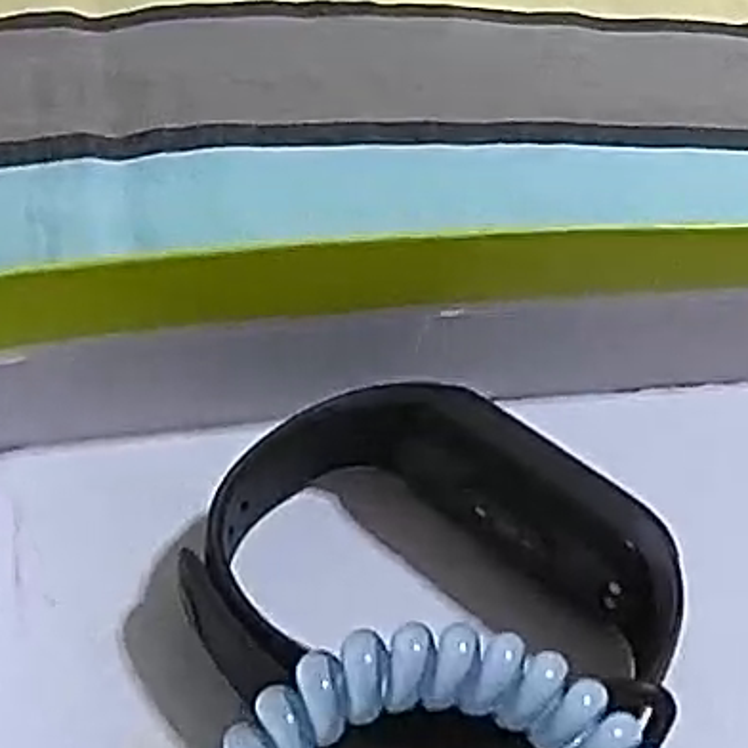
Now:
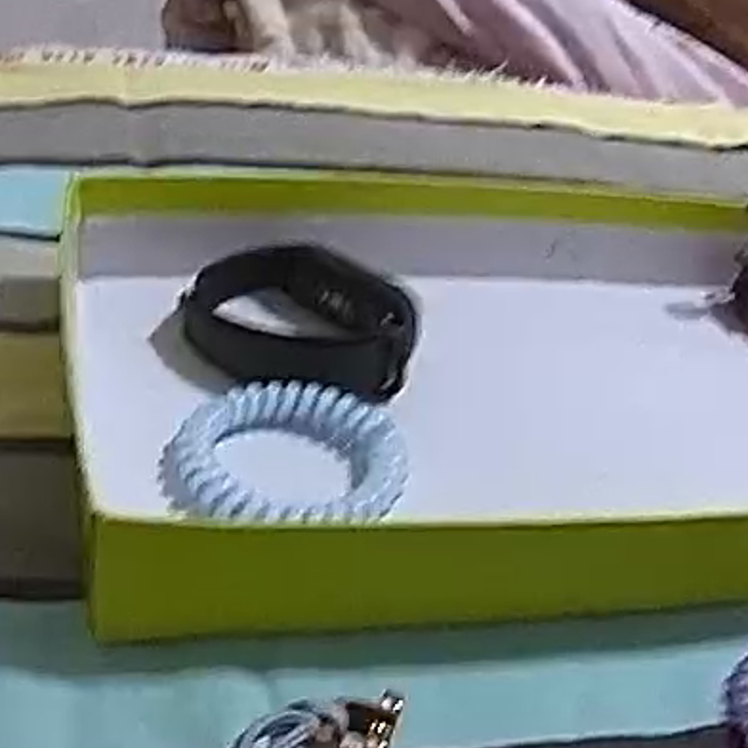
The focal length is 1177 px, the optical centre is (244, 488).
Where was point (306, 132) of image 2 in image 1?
[391, 57]
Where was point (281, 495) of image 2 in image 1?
out of view
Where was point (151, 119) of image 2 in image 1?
[130, 51]
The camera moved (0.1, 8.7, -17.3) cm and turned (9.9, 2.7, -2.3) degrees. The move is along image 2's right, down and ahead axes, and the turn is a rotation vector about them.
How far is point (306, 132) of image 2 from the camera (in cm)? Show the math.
Same point in image 1: (391, 57)
Lens distortion: too large to triangulate
Depth by eye ≈ 44.3 cm
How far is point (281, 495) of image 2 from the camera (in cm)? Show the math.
Same point in image 1: out of view, so can't triangulate
Depth by eye ≈ 28.0 cm
